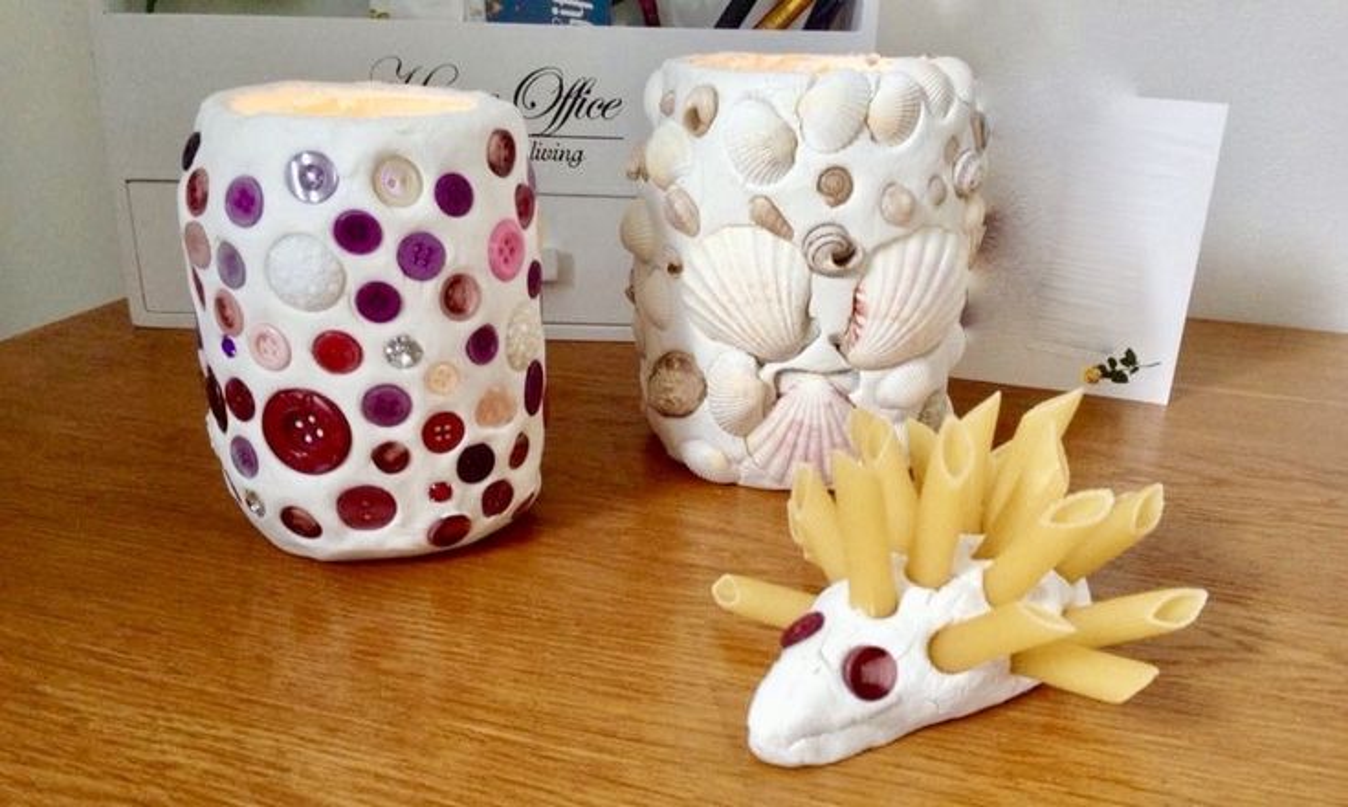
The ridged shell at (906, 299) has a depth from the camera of 0.518m.
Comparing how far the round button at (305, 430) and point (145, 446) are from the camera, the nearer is the round button at (305, 430).
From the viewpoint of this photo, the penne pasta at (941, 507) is 0.426m away.
